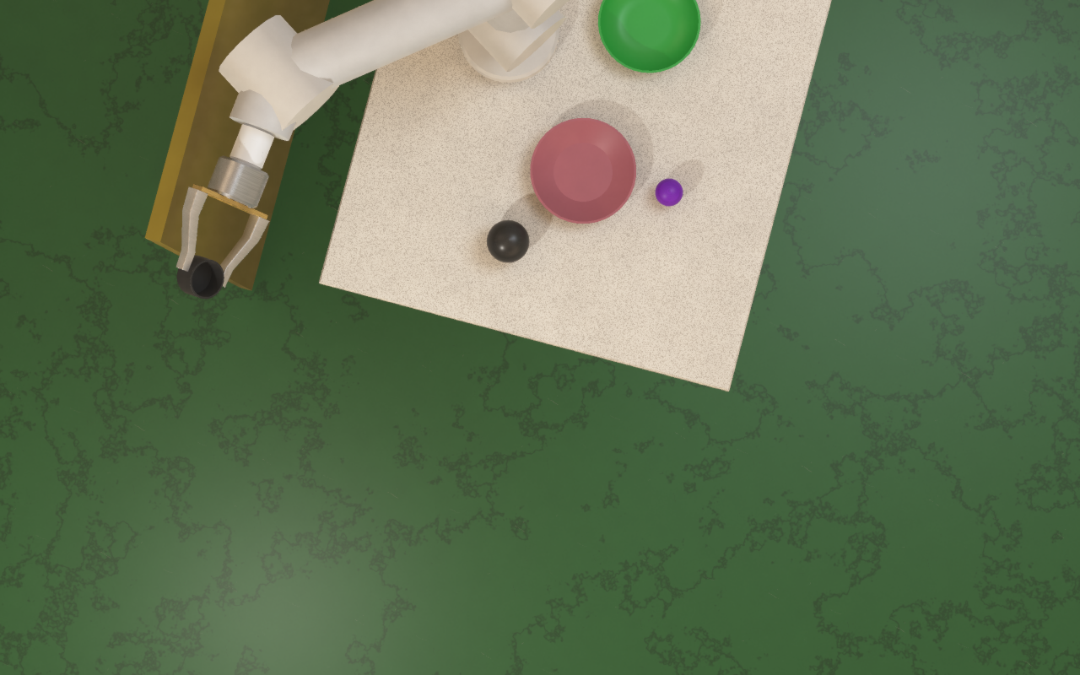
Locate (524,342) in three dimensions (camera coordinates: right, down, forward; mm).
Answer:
(-26, 9, 4779)

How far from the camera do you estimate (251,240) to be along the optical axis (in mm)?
3612

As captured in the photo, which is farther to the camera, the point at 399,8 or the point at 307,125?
the point at 307,125

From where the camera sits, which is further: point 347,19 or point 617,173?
point 617,173

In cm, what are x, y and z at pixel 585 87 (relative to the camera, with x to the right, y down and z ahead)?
(6.0, -33.4, 389.7)

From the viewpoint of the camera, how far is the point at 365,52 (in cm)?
354.8

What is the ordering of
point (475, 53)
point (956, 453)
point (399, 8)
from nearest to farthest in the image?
point (399, 8)
point (475, 53)
point (956, 453)

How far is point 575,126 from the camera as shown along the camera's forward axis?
3.88 meters

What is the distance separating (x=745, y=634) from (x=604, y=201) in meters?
1.13

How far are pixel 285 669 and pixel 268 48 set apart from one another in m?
1.50

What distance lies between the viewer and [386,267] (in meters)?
3.89

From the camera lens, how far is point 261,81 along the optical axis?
3.56 meters

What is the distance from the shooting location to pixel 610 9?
3.89m

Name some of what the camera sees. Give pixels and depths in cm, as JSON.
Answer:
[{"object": "ball", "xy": [668, 191], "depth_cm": 385.5}, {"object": "plate", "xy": [583, 170], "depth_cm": 388.9}]

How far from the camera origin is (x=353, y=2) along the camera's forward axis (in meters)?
4.80

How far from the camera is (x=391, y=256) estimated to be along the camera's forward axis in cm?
388.9

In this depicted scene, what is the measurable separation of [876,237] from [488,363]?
66.8 centimetres

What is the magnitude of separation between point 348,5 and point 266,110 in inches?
49.89
